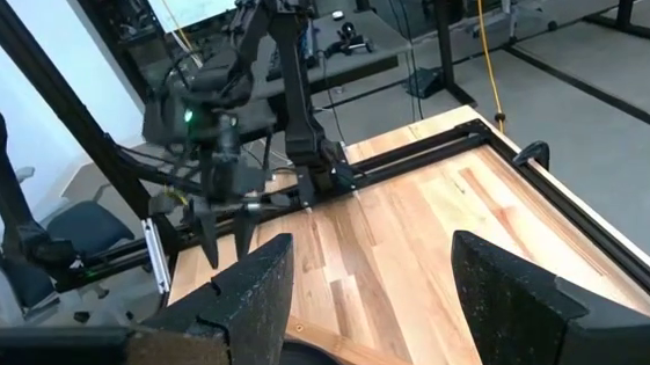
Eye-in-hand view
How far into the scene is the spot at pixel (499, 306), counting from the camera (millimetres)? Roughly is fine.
77
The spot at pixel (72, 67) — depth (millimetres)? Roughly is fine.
3158
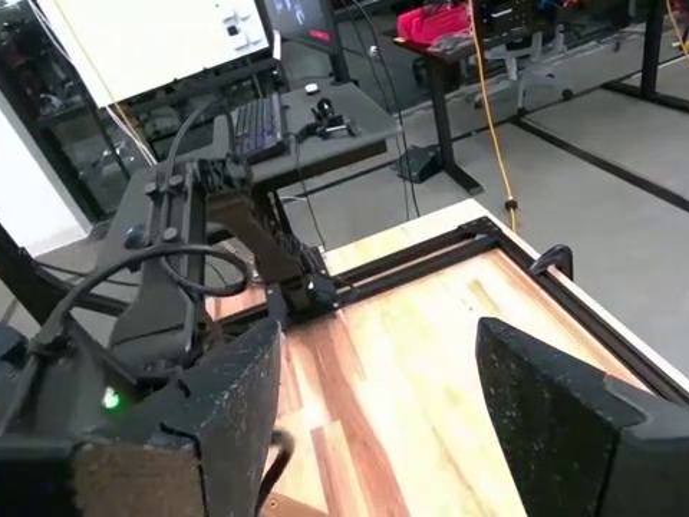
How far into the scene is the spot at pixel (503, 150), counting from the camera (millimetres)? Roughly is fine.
3020
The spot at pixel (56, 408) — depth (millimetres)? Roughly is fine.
197
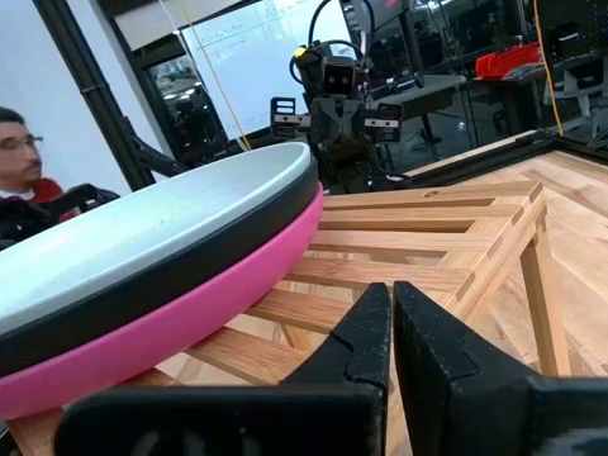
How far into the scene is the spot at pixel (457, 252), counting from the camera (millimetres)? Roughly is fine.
154
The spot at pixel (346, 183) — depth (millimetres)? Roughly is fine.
750
